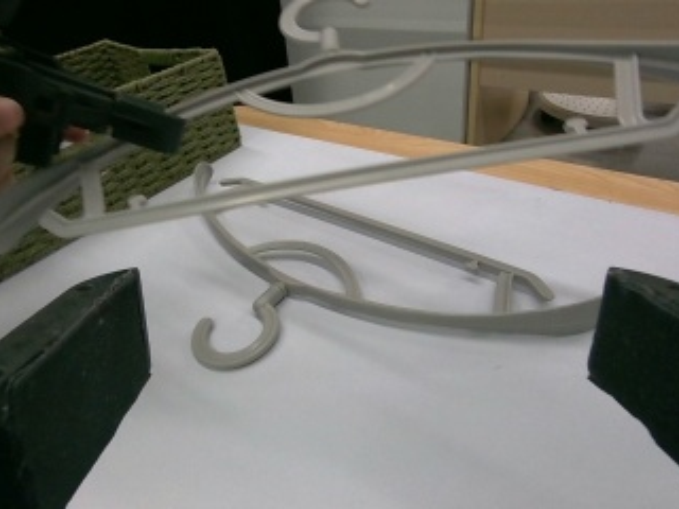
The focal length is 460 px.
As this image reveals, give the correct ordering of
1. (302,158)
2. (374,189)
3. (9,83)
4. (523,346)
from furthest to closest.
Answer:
(302,158)
(374,189)
(523,346)
(9,83)

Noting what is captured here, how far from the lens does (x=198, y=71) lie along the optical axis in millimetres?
515

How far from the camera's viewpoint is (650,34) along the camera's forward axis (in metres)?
1.165

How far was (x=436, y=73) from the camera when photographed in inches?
59.32

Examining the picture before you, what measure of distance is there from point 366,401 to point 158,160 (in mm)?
370

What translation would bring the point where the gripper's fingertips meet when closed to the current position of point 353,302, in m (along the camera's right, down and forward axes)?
(0.004, 0.028, 0.223)

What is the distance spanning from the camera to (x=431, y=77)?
4.997 feet

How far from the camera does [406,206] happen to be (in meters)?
0.440

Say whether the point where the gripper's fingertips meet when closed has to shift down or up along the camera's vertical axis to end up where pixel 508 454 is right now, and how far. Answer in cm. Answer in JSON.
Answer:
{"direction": "down", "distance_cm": 9.8}

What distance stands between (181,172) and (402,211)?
27.0 centimetres

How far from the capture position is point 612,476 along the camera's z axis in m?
0.228

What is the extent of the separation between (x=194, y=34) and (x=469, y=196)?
125.9 centimetres

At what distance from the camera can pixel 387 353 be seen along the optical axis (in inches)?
11.96

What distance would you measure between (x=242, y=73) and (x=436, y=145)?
1.197 m

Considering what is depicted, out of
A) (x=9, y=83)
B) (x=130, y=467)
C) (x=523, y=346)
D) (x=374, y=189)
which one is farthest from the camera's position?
(x=374, y=189)

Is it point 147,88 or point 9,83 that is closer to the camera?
point 9,83

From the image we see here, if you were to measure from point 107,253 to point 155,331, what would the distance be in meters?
0.137

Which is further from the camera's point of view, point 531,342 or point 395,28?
point 395,28

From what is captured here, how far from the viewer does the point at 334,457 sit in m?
0.250

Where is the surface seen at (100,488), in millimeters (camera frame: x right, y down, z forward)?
(-132, 130, 249)

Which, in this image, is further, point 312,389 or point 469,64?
point 469,64

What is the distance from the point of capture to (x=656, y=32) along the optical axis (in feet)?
3.787

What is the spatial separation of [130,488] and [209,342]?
0.347ft

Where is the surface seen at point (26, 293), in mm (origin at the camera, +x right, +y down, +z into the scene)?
(-277, 35, 397)

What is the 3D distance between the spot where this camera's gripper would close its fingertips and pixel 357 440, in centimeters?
17.4

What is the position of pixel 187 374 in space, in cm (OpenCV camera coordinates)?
(-10.2, 8.1, 30.7)

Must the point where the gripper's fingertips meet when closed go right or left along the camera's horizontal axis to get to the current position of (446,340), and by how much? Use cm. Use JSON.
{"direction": "right", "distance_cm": 6.5}
